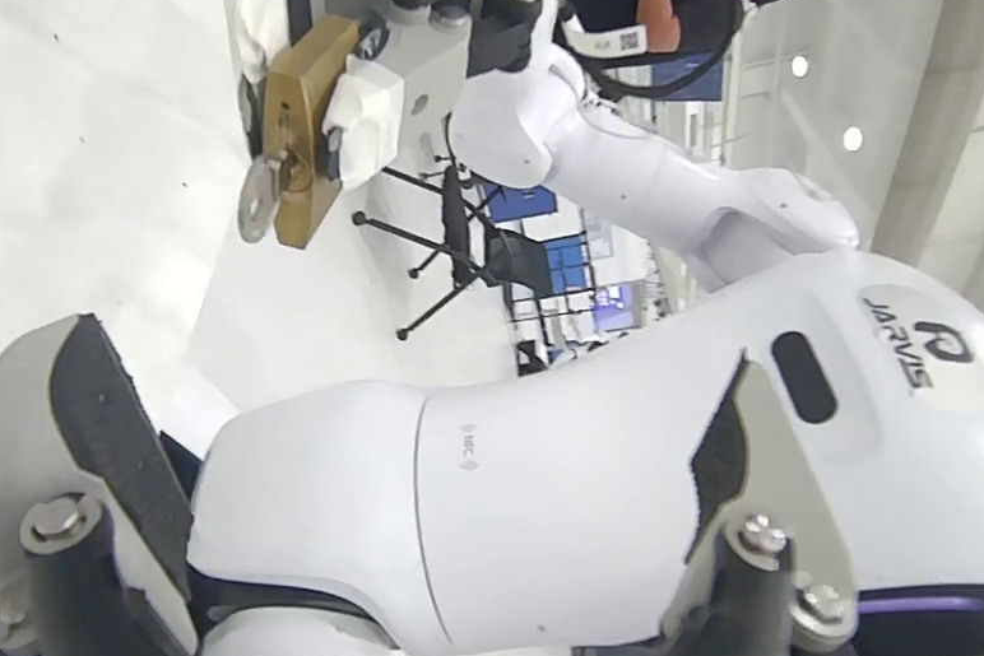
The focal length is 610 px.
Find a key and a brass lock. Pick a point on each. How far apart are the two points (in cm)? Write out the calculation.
Key: pixel (260, 201), depth ≈ 12.4 cm
Brass lock: pixel (305, 122), depth ≈ 12.3 cm
Offset across the image ≈ 1.8 cm
Depth offset = 12.4 - 12.3 = 0.1 cm
Distance = sqrt(offset across the image^2 + depth offset^2) = sqrt(1.8^2 + 0.1^2) = 1.8 cm
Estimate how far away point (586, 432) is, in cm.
43.2
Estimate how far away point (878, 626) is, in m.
0.325
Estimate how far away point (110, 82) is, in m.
0.389
